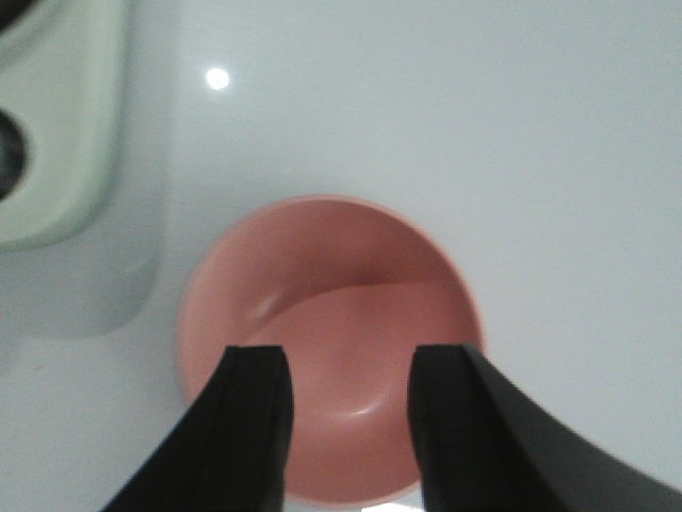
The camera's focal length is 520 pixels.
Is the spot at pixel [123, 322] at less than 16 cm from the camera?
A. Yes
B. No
B. No
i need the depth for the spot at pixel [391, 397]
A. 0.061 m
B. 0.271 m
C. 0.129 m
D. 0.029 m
B. 0.271 m
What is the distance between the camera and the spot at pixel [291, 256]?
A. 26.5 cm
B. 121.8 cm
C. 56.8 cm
A. 26.5 cm
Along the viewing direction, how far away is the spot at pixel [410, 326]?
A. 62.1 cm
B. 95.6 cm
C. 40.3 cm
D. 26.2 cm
D. 26.2 cm
